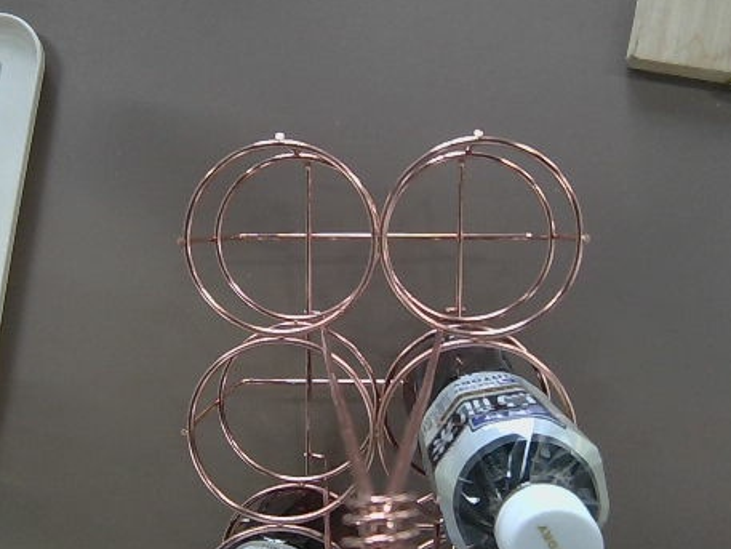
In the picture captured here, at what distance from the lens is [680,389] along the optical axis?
0.446 meters

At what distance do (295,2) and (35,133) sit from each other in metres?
0.194

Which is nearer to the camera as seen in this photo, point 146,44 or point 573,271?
point 573,271

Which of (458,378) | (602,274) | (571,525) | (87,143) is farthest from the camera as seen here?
(87,143)

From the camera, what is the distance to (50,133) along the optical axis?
19.32 inches

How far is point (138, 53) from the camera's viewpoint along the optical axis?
492 mm

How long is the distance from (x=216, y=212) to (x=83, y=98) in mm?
121

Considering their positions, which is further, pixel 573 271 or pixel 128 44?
pixel 128 44

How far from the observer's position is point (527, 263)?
461 mm

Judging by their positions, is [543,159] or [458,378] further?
[543,159]

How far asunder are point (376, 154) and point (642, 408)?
22.2 cm

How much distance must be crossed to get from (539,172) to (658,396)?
15.1 centimetres

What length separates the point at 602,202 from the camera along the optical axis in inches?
18.17

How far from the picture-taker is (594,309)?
0.455 m

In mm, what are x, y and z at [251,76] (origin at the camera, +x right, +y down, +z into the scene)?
(-74, -129, 485)

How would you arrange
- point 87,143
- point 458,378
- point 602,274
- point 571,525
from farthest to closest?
point 87,143 → point 602,274 → point 458,378 → point 571,525

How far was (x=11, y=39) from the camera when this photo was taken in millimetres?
497

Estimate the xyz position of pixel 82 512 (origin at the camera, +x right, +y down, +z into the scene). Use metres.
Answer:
(-0.181, 0.152, 0.461)

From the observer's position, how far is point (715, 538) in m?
0.436

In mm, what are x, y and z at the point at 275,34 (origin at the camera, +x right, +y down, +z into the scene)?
(-58, -156, 487)

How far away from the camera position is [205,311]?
470mm

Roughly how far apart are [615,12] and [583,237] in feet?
0.465
